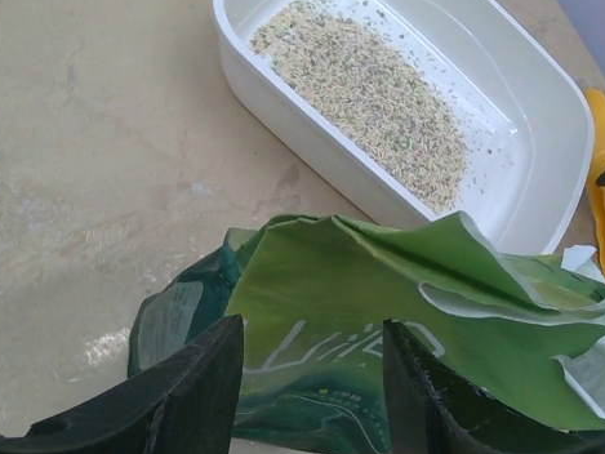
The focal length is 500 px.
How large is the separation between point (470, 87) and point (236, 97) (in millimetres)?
279

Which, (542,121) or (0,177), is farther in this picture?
(542,121)

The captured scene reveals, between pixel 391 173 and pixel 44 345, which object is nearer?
pixel 44 345

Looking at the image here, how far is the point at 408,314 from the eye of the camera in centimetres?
16.1

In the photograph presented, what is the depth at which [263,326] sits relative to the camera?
0.17 meters

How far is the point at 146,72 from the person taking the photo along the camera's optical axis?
0.43 metres

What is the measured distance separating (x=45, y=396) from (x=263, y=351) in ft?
0.69

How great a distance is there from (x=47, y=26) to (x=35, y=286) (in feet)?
0.69

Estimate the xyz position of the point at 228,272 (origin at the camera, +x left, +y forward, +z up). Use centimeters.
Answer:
(3.7, 25.6, -2.3)

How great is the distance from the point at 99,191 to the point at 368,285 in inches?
11.29

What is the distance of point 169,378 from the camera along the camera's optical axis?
9.6 centimetres

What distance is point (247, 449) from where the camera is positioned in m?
0.35

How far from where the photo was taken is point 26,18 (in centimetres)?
40.7

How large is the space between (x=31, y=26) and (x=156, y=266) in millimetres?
213

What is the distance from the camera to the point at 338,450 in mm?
289

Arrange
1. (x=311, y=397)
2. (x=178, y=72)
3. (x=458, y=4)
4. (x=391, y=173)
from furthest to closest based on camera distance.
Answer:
(x=458, y=4), (x=391, y=173), (x=178, y=72), (x=311, y=397)

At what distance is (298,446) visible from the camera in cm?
30.0

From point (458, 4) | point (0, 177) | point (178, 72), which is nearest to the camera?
point (0, 177)

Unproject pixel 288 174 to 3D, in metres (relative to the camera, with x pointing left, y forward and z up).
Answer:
(0.012, 0.442, 0.045)

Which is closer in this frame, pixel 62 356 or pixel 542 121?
pixel 62 356

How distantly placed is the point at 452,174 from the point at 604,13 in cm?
42.9

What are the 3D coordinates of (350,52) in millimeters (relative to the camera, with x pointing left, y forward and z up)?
(-49, 509, 175)

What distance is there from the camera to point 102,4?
1.433 ft
